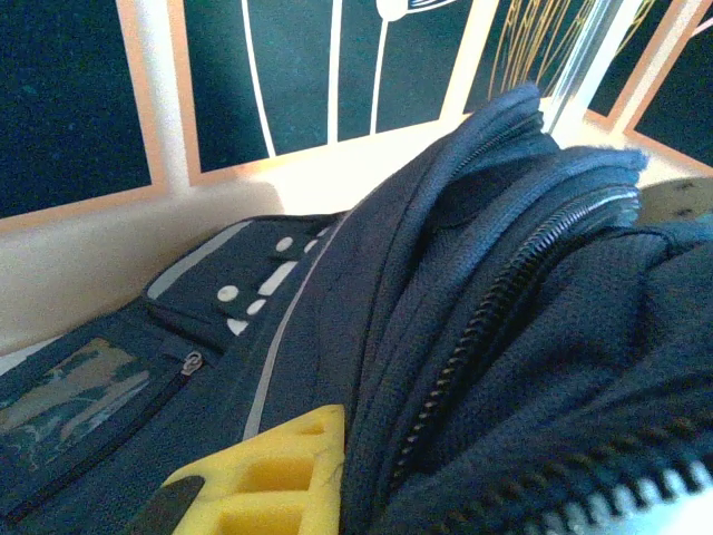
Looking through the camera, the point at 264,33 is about 34.9cm away.
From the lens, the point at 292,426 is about 8.0cm away.
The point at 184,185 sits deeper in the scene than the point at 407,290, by 30.1cm.
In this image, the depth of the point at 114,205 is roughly 36.0cm.
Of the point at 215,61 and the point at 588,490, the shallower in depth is the point at 588,490.
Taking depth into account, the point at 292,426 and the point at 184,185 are 35.4cm apart.
